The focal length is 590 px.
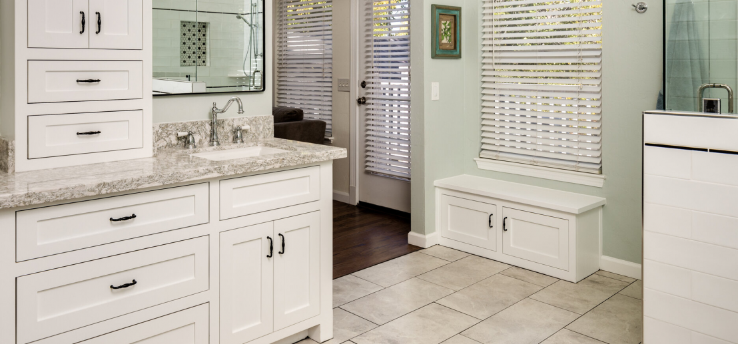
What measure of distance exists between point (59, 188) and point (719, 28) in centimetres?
230

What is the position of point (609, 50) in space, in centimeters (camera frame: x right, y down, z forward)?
(151, -76, 370)

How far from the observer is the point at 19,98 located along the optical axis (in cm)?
207

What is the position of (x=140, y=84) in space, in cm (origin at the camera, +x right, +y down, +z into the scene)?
(-95, -37, 239)

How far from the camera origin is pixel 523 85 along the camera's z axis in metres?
4.14

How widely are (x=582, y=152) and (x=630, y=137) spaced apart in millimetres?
337

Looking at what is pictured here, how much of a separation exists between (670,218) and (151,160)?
6.68 feet

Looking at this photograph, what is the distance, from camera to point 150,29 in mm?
2391

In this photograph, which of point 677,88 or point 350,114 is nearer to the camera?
point 677,88

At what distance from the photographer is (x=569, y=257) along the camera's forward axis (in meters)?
3.65

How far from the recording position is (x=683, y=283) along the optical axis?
221 centimetres

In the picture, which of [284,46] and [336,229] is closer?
[336,229]

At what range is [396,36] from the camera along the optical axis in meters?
5.00

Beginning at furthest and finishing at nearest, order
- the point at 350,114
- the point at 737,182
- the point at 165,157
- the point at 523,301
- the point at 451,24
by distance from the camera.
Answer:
the point at 350,114 → the point at 451,24 → the point at 523,301 → the point at 165,157 → the point at 737,182

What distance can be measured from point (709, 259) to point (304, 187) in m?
1.59

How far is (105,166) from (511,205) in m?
2.57

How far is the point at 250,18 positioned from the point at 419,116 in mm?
1555

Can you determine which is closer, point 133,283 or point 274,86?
point 133,283

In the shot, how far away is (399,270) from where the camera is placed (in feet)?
12.5

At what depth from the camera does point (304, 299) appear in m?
2.65

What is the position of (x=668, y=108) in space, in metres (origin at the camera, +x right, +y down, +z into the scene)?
(1.11, -0.24, 2.21)

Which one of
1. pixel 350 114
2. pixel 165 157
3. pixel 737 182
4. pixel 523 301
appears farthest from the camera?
pixel 350 114

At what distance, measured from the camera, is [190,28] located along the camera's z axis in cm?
282
